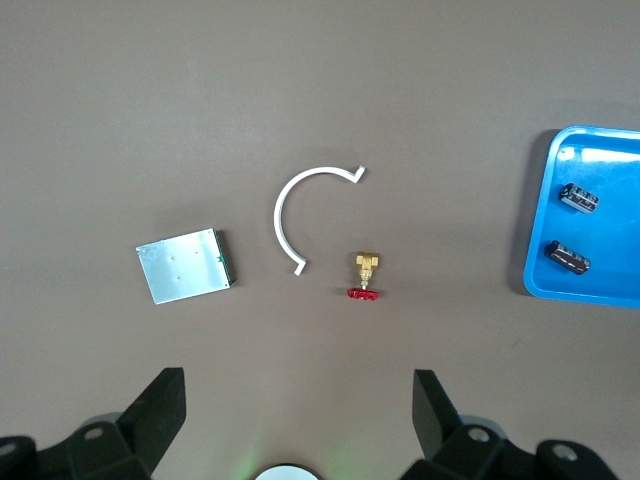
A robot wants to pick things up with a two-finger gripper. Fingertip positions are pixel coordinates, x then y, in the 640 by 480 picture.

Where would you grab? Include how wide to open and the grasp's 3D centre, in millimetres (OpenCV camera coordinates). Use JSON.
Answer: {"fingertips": [[352, 273], [376, 275]], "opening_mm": 39, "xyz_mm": [67, 49, 631]}

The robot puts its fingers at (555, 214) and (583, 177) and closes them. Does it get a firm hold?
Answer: Yes

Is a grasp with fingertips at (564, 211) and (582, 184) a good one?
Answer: Yes

